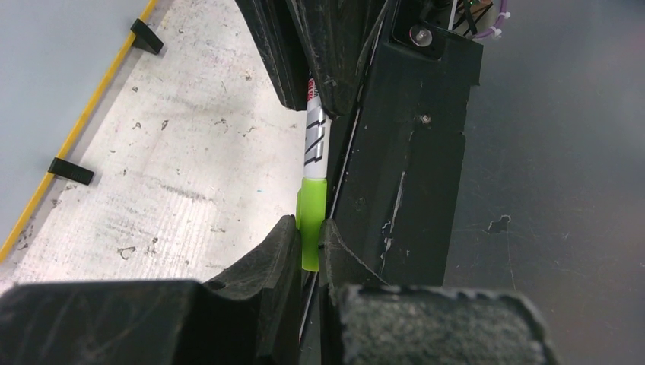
Query: Please give distance of the spot at pixel (163, 52) from the spot at pixel (106, 20). Answer in mm.
Result: ~57 mm
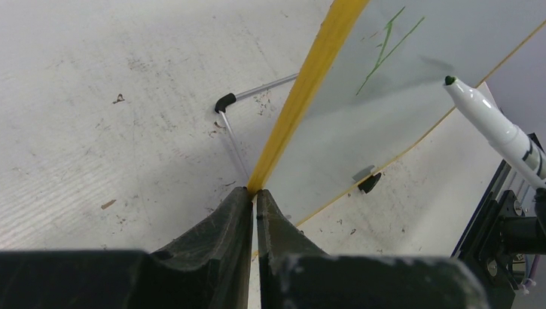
Query: Please give distance of the spot at pixel (218, 263) from the spot at pixel (60, 56). Answer in mm.
Result: ~279 mm
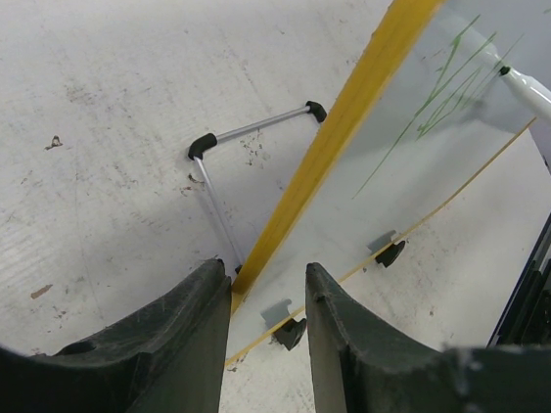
Query: Please give distance of the spot at pixel (294, 209) from the spot at pixel (492, 284). Answer in mm.
Result: ~516 mm
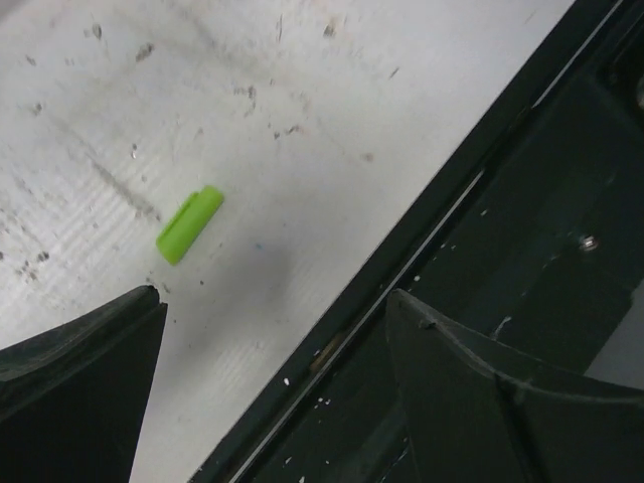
Query: Please give distance of the spot at pixel (520, 252) from the spot at pixel (573, 121). Answer in mm.
Result: ~90 mm
